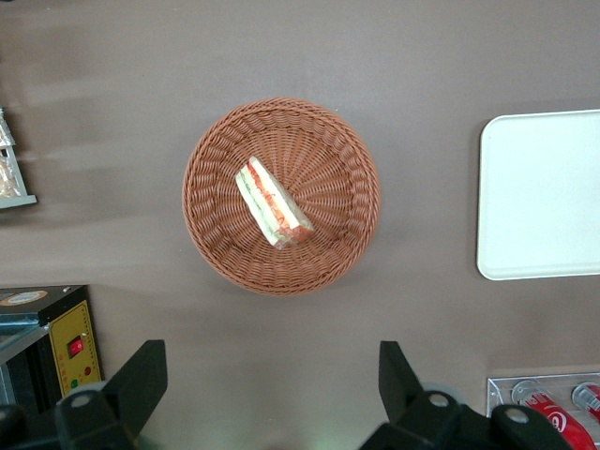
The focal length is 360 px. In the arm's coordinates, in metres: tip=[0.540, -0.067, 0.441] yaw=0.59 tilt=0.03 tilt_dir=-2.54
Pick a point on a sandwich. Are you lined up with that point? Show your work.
Sandwich: at (271, 202)
Spot straight below the gripper: (298, 229)
Error right in the image: about -0.037 m
Error up in the image: about 0.033 m
Image right, in the arm's axes = (cos(yaw), sin(yaw)) = (cos(0.59), sin(0.59)) = (0.831, 0.556)
Image up, in the arm's axes = (-sin(yaw), cos(yaw)) = (-0.556, 0.831)
Move = error right * image right + error up * image up = -0.037 * (0.831, 0.556) + 0.033 * (-0.556, 0.831) = (-0.049, 0.007) m
New position = tip + move = (0.540, -0.067) + (-0.049, 0.007) = (0.491, -0.060) m
Distance to move = sqrt((-0.049)^2 + 0.007^2) = 0.049 m
Lined up (within 0.02 m)? 0.049 >= 0.02, so no
